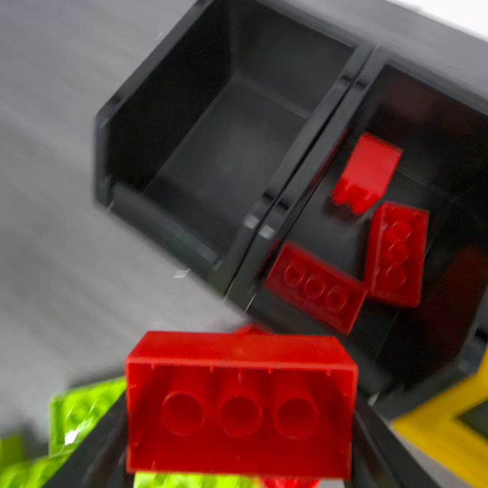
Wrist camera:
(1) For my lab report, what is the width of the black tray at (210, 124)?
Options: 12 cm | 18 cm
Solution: 12 cm
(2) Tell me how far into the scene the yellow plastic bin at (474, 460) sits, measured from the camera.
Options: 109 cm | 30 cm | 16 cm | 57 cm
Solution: 16 cm
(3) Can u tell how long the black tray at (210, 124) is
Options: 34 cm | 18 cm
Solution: 18 cm
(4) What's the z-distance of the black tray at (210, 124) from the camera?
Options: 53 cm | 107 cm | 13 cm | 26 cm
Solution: 26 cm
